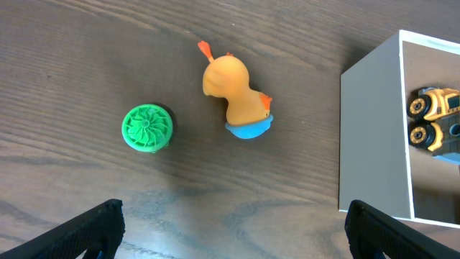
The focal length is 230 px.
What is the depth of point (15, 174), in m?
0.237
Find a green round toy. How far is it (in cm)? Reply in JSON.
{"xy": [147, 121], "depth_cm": 24.4}
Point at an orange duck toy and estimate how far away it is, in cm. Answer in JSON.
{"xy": [226, 78], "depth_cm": 25.0}
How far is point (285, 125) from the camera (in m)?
0.300
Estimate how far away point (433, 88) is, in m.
0.296
